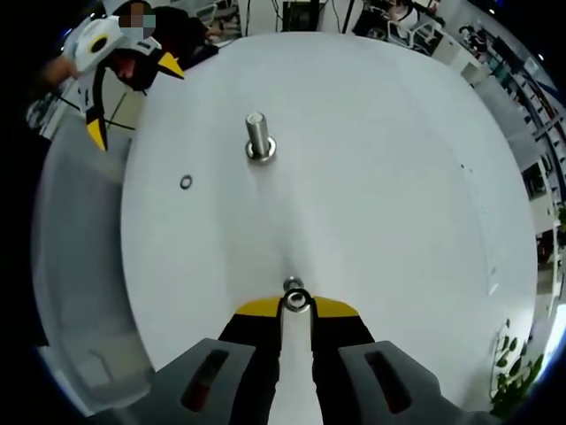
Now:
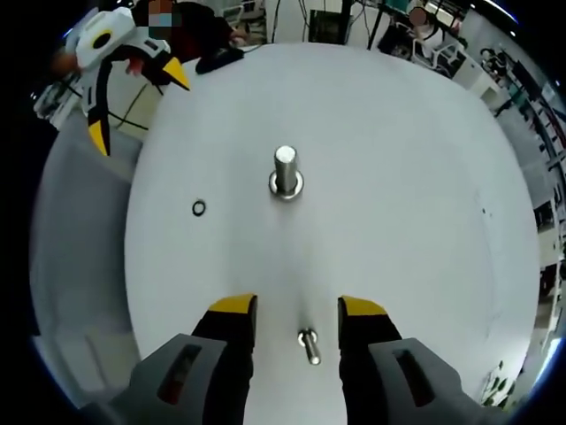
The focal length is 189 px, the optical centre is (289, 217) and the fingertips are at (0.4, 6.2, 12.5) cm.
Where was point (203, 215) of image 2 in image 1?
[190, 188]
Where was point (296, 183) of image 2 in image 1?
[270, 146]
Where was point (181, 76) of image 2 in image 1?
[176, 67]
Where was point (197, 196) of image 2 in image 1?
[184, 172]
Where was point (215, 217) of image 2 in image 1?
[201, 188]
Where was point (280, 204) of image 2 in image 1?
[257, 167]
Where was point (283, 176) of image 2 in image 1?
[256, 139]
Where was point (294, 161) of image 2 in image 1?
[264, 124]
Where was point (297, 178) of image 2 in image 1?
[270, 141]
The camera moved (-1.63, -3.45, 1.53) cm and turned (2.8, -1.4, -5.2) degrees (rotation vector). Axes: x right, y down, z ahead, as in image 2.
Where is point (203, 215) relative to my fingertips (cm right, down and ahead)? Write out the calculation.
Match in image 1: (190, 188)
Lens distortion: too large to triangulate
Depth ≈ 19.5 cm
Right of the camera ≈ -9.6 cm
Down from the camera ≈ -0.2 cm
From the fingertips = (right, down, depth) - fingertips = (-9.6, -0.2, 19.5) - (0.4, 6.2, 12.5) = (-10.0, -6.4, 7.0) cm
Between the fingers? no
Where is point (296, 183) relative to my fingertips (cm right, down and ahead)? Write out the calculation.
Match in image 1: (270, 146)
Lens distortion: too large to triangulate
Depth ≈ 18.8 cm
Right of the camera = (x - centre x) · depth / focal length = (296 - 289) · 18.8 / 189 = 0.7 cm
Down from the camera = (y - centre y) · depth / focal length = (183 - 217) · 18.8 / 189 = -3.4 cm
From the fingertips = (right, down, depth) - fingertips = (0.7, -3.4, 18.8) - (0.4, 6.2, 12.5) = (0.3, -9.6, 6.3) cm
Between the fingers? no
